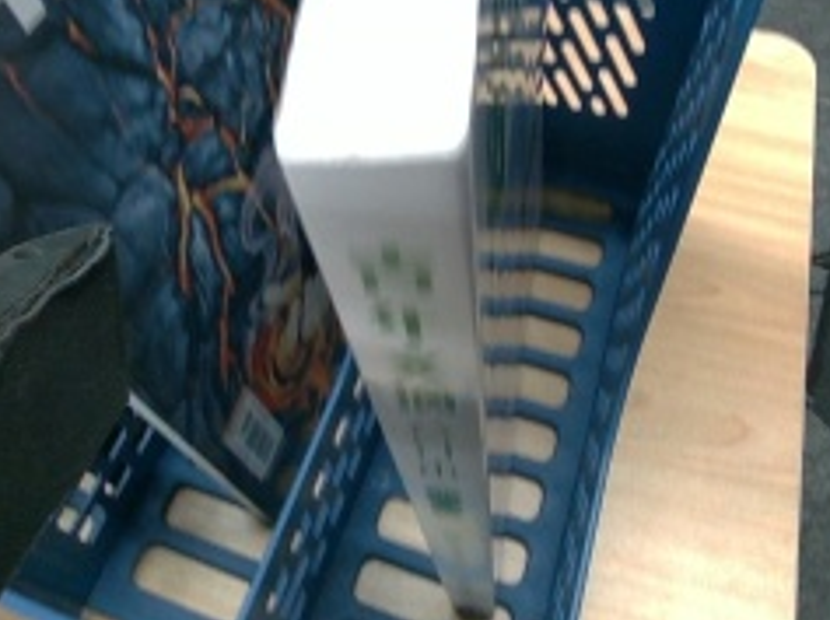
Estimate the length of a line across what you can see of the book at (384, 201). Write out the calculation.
Actual span ≈ 1.7 cm
Endpoints: (295, 200), (473, 203)
Span in the image = sqrt((473 - 295)^2 + (203 - 200)^2) = 178 px
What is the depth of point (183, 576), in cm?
28.9
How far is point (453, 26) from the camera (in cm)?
7.2
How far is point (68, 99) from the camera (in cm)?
17.0
